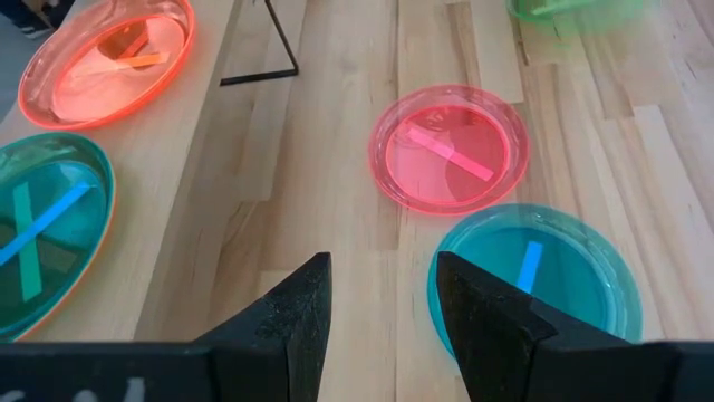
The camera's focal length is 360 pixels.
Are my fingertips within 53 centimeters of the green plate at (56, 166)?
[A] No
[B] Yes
B
